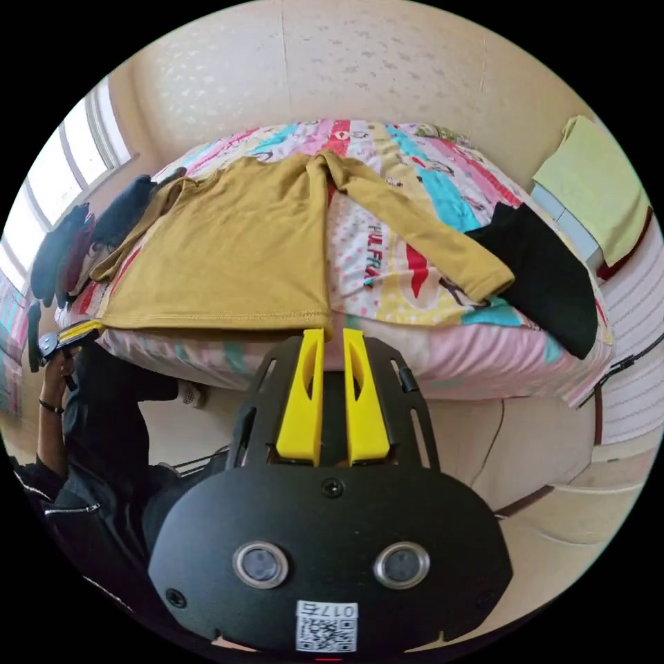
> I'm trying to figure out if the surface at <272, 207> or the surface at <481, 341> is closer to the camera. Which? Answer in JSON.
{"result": "surface at <481, 341>"}
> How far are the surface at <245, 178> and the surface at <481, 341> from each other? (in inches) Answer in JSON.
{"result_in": 27.4}
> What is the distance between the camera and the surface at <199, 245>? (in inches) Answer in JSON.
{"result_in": 11.6}
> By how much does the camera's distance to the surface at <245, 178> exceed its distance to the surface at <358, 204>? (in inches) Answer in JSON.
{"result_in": 3.4}
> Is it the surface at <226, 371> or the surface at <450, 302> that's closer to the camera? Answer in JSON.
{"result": "surface at <450, 302>"}
